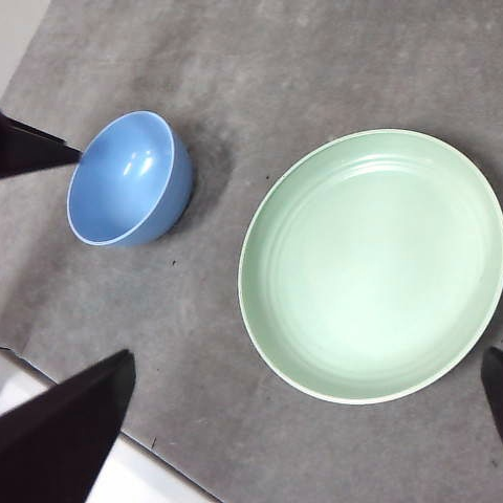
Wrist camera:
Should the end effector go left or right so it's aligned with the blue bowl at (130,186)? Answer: Left.
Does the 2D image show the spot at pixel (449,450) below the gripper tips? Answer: Yes.
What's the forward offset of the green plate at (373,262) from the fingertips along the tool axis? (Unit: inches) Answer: 8.5 inches.
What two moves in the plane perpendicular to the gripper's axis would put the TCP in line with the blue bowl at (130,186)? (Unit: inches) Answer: 7.3 inches to the left, 1.8 inches down.
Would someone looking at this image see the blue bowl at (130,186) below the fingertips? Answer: No.
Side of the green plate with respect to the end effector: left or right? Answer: Right.
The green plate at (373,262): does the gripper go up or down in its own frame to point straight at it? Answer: Down.
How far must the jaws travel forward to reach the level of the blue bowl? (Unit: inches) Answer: 15.1 inches.
